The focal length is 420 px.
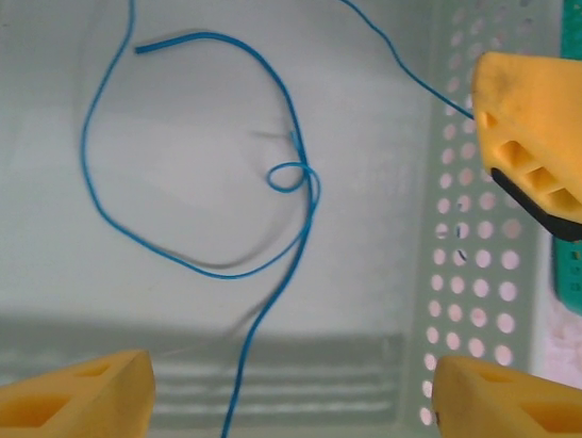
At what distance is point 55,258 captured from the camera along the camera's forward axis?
7.40 inches

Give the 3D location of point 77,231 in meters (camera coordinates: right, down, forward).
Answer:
(-0.099, 0.006, 0.192)

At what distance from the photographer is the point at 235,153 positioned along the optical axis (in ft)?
0.72

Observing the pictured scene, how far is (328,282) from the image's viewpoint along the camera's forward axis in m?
0.23

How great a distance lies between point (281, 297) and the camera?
22.5 cm

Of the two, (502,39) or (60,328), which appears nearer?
(60,328)

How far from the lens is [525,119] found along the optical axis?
129 mm

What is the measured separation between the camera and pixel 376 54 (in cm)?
25.4

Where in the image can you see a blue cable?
(300, 166)

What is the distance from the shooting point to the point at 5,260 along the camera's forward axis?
0.593ft

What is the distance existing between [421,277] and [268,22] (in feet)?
0.56

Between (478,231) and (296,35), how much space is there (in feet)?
0.48

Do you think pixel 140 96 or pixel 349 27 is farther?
pixel 349 27

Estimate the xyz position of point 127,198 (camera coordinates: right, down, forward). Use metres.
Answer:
(-0.079, -0.010, 0.201)

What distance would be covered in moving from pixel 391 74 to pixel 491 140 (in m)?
0.13

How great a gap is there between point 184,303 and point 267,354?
0.05 m

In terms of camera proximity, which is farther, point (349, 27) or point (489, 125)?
point (349, 27)

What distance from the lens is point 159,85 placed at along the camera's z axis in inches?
8.22
